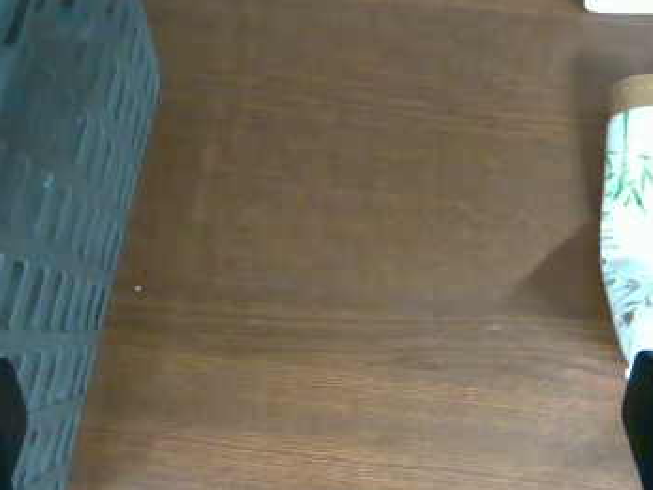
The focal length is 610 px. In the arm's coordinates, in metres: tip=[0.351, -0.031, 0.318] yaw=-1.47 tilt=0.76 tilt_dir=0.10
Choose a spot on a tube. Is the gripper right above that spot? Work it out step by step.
Tube: at (648, 236)
Where the gripper would land: (322, 368)
Gap right in the image: about 0.211 m
Gap up in the image: about 0.084 m
Image right, in the arm's axes = (cos(yaw), sin(yaw)) = (cos(-1.47), sin(-1.47)) = (0.101, -0.995)
Image up, in the arm's axes = (-sin(yaw), cos(yaw)) = (0.995, 0.101)
Move = gap right * image right + gap up * image up = 0.211 * (0.101, -0.995) + 0.084 * (0.995, 0.101) = (0.105, -0.201) m
Target = tip + move = (0.351, -0.031) + (0.105, -0.201) = (0.456, -0.232) m
Length of the move = sqrt(0.105^2 + (-0.201)^2) = 0.227 m
Lined up (within 0.02 m)? 0.227 >= 0.02, so no
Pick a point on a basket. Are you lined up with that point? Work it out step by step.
Basket: at (47, 212)
Where the gripper would land: (322, 368)
Gap right in the image: about -0.116 m
Gap up in the image: about 0.062 m
Image right, in the arm's axes = (cos(yaw), sin(yaw)) = (cos(-1.47), sin(-1.47)) = (0.101, -0.995)
Image up, in the arm's axes = (-sin(yaw), cos(yaw)) = (0.995, 0.101)
Move = gap right * image right + gap up * image up = -0.116 * (0.101, -0.995) + 0.062 * (0.995, 0.101) = (0.050, 0.122) m
Target = tip + move = (0.351, -0.031) + (0.050, 0.122) = (0.401, 0.091) m
Length of the move = sqrt(0.050^2 + 0.122^2) = 0.132 m
Lined up (within 0.02 m)? 0.132 >= 0.02, so no
